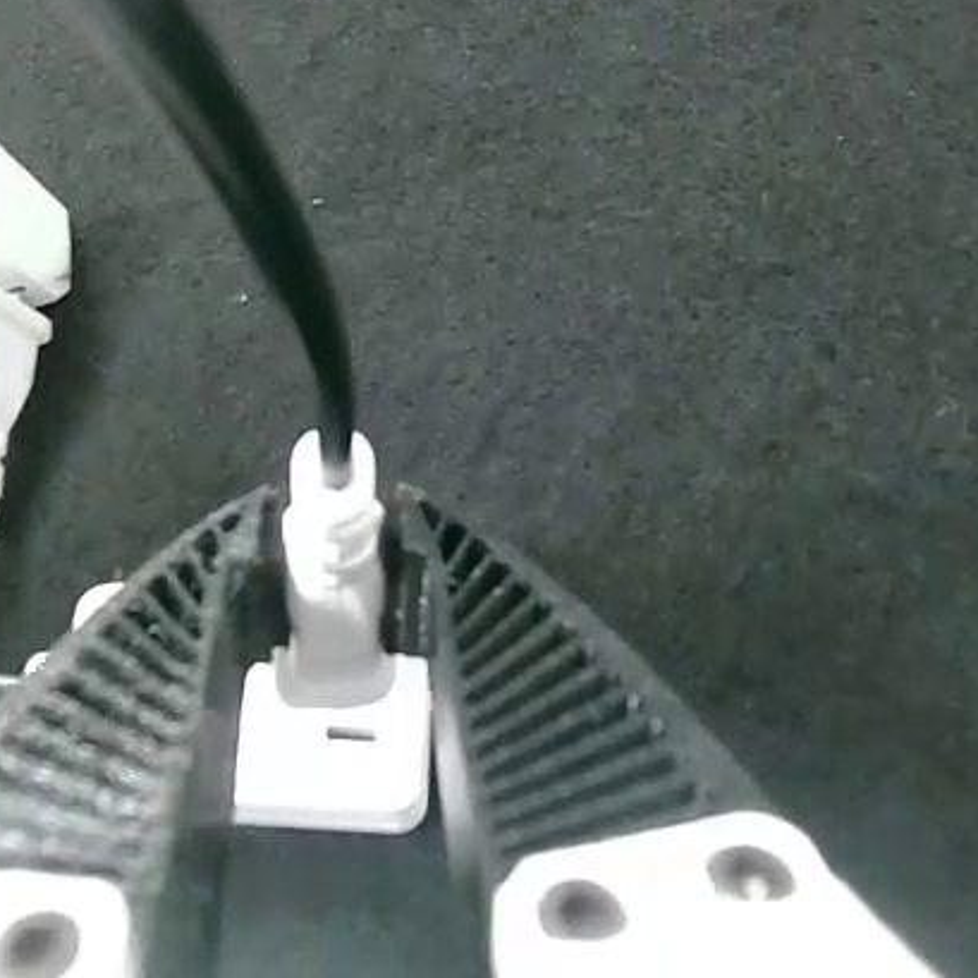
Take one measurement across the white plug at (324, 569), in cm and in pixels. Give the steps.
Physical size: about 1.1 cm
Edge pixels: (285, 569), (381, 569)
Size in the image = 381 - 285 = 96 px
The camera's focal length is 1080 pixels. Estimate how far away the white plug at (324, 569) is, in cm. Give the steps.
Depth = focal length * physical size / size in the image = 1080 * 1.1 / 96 = 12.4 cm
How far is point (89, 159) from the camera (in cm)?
21.7
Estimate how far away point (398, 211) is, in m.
0.197
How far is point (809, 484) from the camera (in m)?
0.161
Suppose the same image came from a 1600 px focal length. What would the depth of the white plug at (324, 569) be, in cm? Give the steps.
Depth = focal length * physical size / size in the image = 1600 * 1.1 / 96 = 18.3 cm
